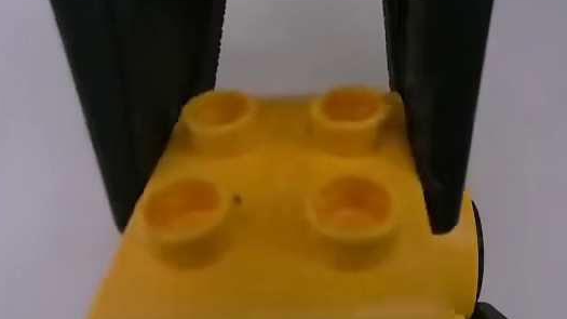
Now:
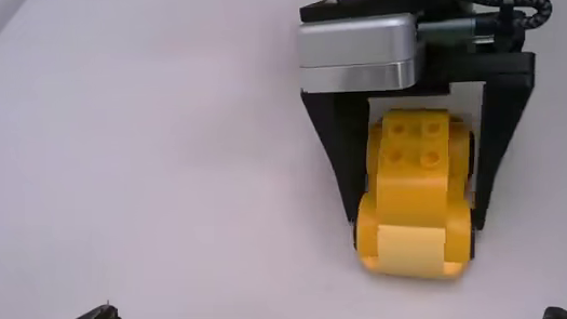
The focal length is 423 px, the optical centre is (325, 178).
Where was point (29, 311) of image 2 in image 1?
out of view
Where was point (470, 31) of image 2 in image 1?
moved
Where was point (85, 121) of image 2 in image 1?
out of view
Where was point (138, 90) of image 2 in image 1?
out of view
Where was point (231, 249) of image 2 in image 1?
out of view
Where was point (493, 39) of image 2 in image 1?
moved
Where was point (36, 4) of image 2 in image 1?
out of view
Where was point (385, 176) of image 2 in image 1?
moved
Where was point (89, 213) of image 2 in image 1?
out of view
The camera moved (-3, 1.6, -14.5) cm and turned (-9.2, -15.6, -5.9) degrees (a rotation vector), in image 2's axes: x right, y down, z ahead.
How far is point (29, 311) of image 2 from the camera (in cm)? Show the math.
In image 1: out of view, so can't triangulate
Depth by eye ≈ 26.2 cm
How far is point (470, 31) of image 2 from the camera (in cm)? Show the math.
In image 1: it moved, so can't triangulate
Depth by eye ≈ 18.1 cm
